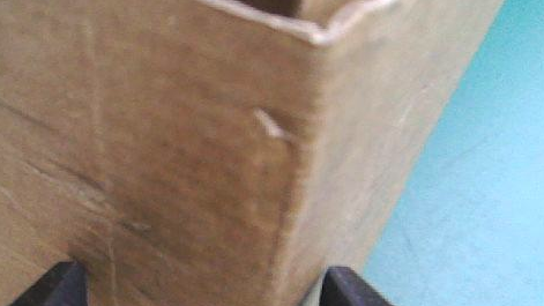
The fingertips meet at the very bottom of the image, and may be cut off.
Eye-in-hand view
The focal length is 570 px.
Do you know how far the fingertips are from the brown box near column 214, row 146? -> 2.1 inches
